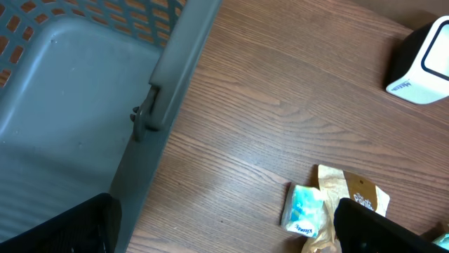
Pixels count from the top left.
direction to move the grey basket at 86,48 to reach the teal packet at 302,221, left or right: right
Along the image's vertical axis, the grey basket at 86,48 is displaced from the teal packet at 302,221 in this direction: up.
